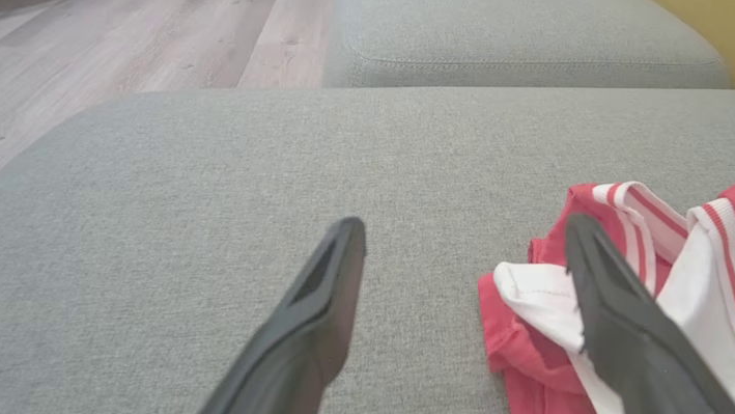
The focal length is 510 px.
Query: Which sits closer to the camera, the surface at <613, 273> or the surface at <415, 39>, in this frame?
Result: The surface at <613, 273>.
Query: Give me the range from the camera to the surface at <382, 140>.
Result: About 374 millimetres.
Query: Depth reading at the surface at <132, 20>?
Result: About 1721 millimetres.
Query: Quick one: depth of the surface at <628, 59>?
Result: About 607 millimetres.
